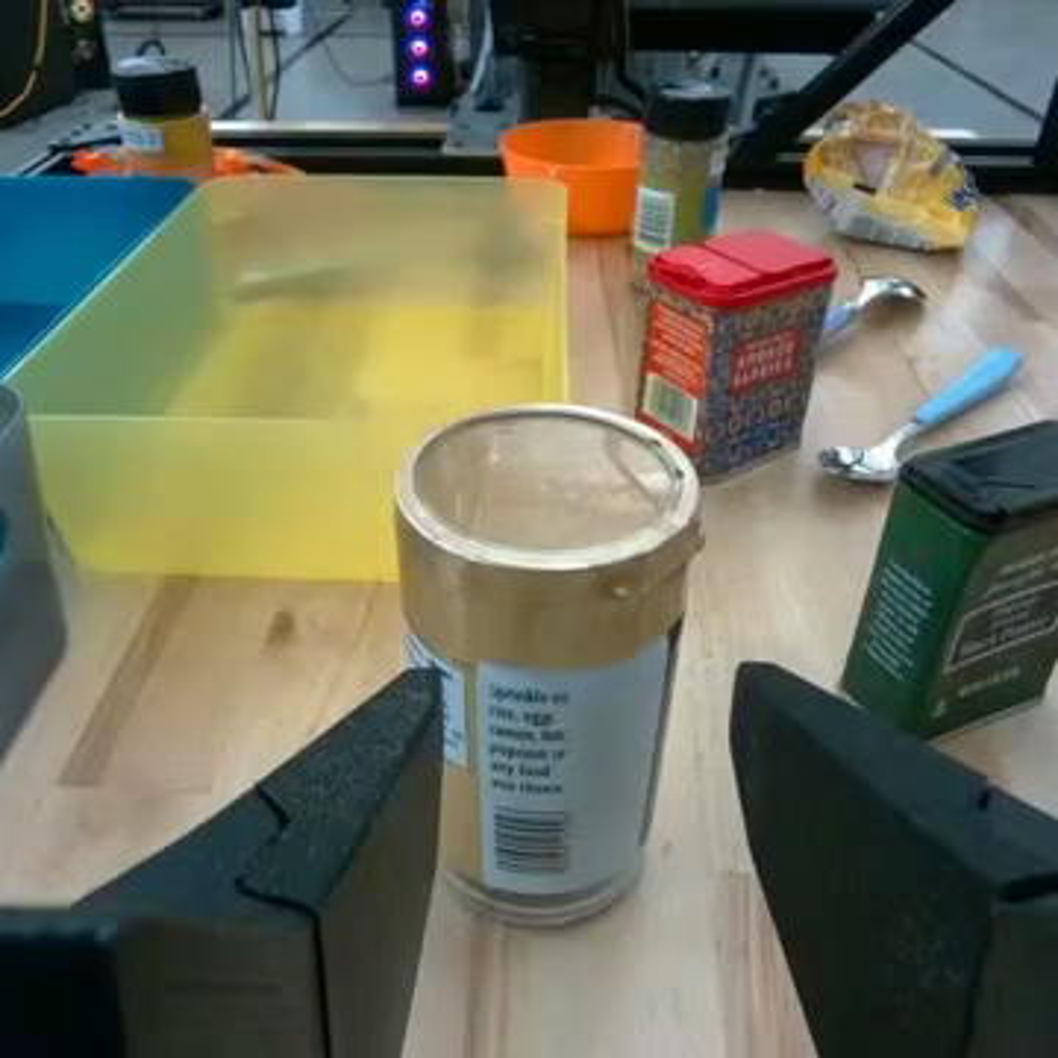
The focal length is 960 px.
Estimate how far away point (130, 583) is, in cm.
33.2
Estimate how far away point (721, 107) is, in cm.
47.9
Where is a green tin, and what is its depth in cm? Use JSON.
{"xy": [1006, 512], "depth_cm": 22.5}
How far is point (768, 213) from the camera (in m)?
0.650
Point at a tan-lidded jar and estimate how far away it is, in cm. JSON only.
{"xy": [548, 533], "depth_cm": 17.2}
